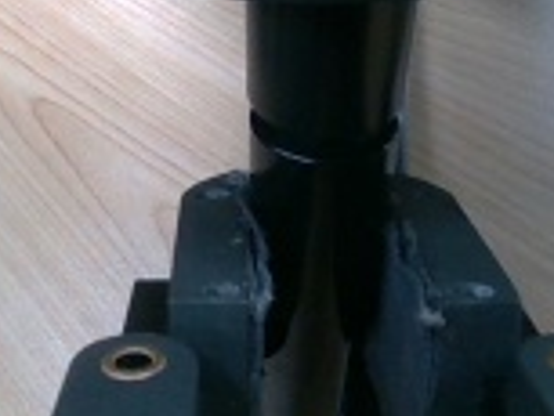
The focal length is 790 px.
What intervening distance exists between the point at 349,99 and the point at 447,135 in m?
0.132

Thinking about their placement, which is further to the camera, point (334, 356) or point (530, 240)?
point (530, 240)

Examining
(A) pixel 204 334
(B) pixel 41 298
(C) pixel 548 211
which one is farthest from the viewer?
(C) pixel 548 211

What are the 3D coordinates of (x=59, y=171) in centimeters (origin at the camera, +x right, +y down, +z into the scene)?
(-5.4, -0.9, 19.4)

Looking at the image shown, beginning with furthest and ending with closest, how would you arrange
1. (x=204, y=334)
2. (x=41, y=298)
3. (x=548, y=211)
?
1. (x=548, y=211)
2. (x=41, y=298)
3. (x=204, y=334)

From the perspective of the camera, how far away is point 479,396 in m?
0.078

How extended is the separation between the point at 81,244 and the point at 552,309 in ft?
0.335

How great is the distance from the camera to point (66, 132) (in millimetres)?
206

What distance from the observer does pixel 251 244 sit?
0.087m

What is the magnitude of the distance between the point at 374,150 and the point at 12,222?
12.0 centimetres

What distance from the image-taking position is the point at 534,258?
0.574 feet

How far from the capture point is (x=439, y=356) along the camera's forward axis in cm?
7.7

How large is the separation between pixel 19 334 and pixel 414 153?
106mm

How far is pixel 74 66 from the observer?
0.752ft

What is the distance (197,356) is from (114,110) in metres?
0.148

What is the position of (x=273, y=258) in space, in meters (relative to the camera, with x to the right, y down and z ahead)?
(-0.001, 0.006, 0.091)

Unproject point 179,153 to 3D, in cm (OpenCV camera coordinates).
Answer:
(-2.5, -1.4, 20.0)

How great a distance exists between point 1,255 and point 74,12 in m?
0.110

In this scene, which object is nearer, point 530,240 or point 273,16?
point 273,16

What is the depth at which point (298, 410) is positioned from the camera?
9.7cm

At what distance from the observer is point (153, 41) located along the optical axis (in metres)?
0.240

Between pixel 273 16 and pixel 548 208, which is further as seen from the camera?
pixel 548 208

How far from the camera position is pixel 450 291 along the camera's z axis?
0.253 feet
